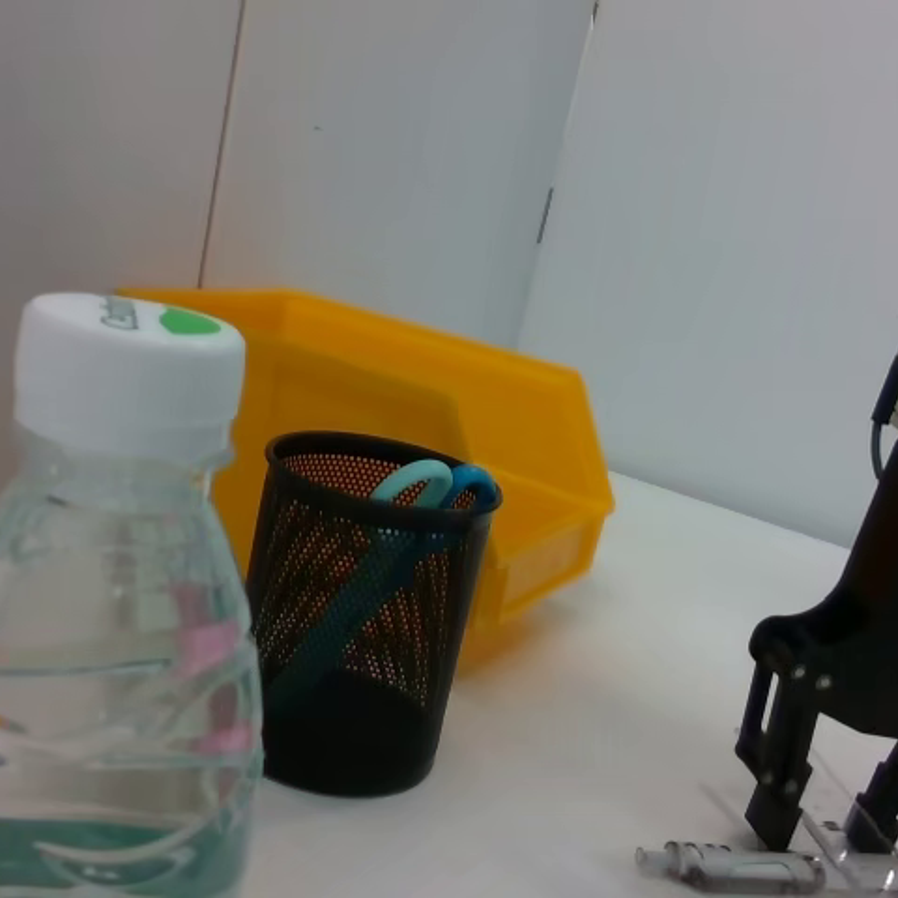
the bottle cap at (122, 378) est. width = 0.031 metres
